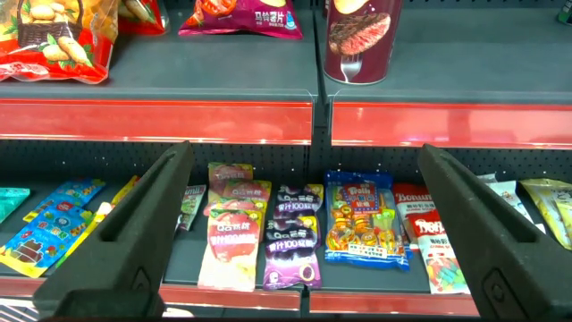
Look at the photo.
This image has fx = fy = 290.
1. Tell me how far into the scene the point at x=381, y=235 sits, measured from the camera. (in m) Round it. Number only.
0.60
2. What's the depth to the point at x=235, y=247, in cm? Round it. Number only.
59
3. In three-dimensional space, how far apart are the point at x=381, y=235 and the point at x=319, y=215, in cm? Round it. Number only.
14
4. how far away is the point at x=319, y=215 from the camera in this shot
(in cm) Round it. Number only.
66
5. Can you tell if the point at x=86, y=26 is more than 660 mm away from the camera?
No.
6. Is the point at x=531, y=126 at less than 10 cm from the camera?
No.
